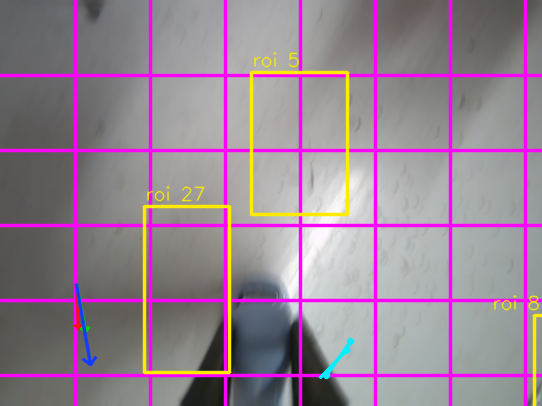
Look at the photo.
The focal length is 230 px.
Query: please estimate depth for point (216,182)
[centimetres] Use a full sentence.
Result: In camera coordinates, point (216,182) has a depth of 10.5 centimetres.
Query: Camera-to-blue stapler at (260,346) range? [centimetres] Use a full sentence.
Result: The z-distance from the camera to the blue stapler at (260,346) is 7.9 centimetres.
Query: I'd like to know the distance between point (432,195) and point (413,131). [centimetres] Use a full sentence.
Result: Measured point to point, point (432,195) and point (413,131) are 3.4 centimetres apart.
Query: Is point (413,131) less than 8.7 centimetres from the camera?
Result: no
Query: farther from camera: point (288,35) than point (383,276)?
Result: no
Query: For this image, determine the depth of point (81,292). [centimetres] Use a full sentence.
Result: The depth of point (81,292) is 10.3 centimetres.
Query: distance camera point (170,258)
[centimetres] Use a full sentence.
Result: The image puts point (170,258) at a depth of 10.7 centimetres.
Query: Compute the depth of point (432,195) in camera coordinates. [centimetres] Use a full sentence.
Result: In this image, the depth of point (432,195) is roughly 12.6 centimetres.
